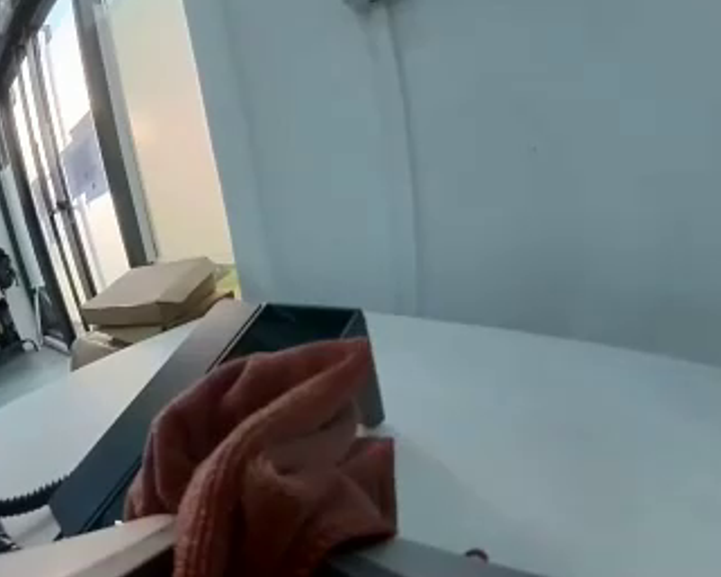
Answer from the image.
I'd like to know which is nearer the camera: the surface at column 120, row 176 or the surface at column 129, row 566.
The surface at column 129, row 566, it seems.
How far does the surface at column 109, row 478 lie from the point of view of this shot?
12.5 centimeters.
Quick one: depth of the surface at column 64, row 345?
It's 206.1 centimeters away.
